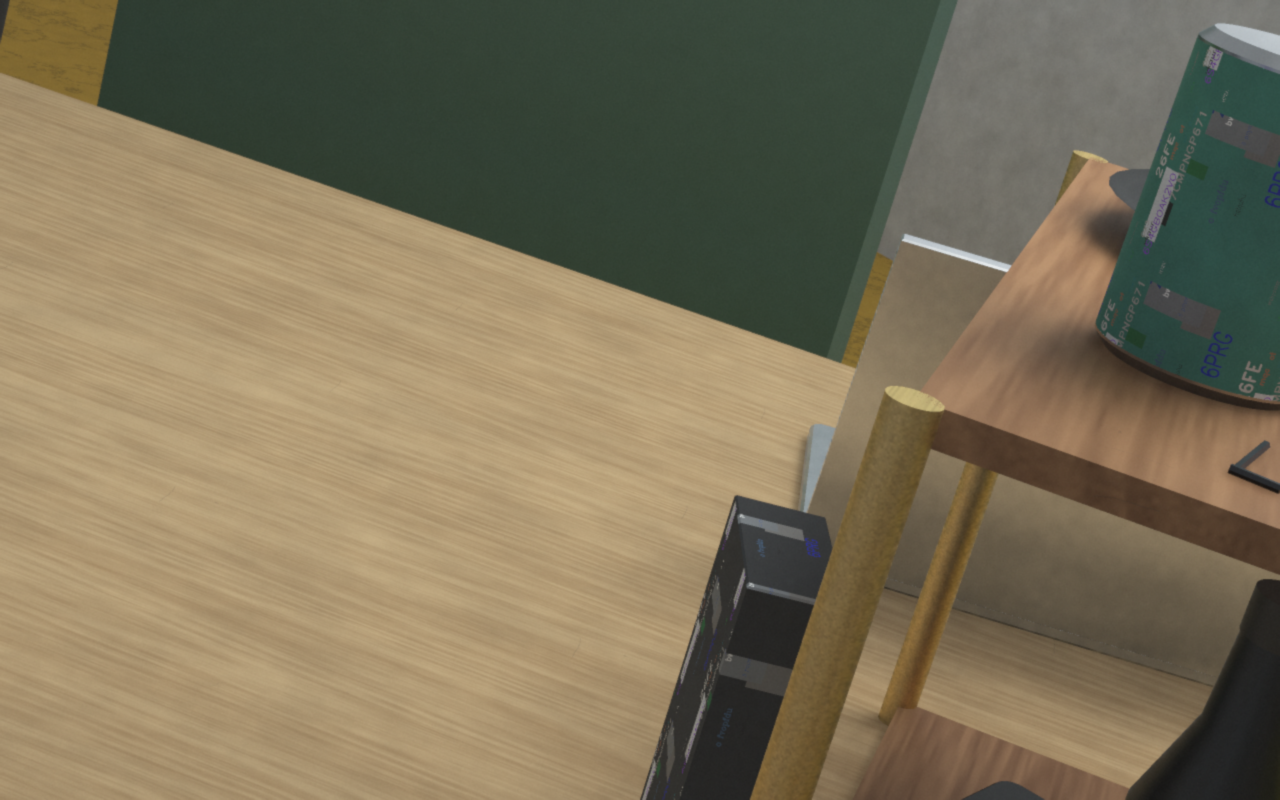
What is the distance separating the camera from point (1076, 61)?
16.093 ft

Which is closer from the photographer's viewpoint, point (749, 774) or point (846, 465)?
point (749, 774)

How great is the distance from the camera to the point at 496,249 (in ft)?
5.99

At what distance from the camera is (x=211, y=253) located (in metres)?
1.62

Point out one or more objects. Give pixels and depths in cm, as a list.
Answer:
- hex key (1250,475): 65.4 cm

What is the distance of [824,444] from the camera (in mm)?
1554

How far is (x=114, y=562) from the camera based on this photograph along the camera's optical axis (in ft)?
3.68

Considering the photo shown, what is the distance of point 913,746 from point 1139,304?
18.15 inches

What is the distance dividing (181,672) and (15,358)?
368 mm

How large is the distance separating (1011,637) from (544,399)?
1.183 feet

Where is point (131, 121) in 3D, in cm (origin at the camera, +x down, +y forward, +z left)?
(-23.1, 188.4, 42.3)

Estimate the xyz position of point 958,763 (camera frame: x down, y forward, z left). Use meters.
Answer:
(0.183, 1.142, -0.160)

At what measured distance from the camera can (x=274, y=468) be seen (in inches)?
50.66

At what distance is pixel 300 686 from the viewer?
1.06m

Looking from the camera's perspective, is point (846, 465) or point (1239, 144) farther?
point (846, 465)

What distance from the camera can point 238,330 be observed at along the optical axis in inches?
58.39

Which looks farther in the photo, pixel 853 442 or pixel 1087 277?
pixel 853 442

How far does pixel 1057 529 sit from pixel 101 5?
15.180 ft
